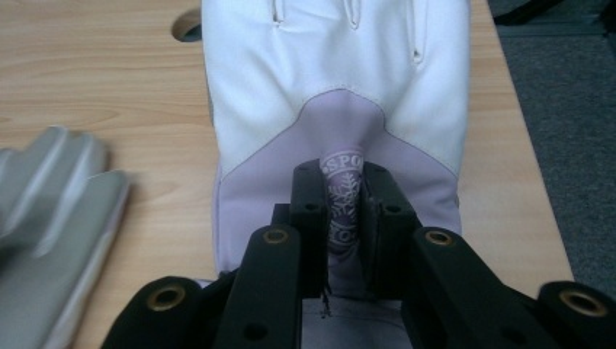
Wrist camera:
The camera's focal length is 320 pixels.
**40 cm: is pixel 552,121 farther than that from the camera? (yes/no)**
Yes.

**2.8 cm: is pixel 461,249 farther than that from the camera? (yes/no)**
Yes.

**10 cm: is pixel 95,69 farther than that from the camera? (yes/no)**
Yes.

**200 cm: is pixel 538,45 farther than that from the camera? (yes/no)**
No.

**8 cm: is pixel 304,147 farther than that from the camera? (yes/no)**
Yes.

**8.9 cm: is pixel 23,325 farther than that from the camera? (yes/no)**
Yes.

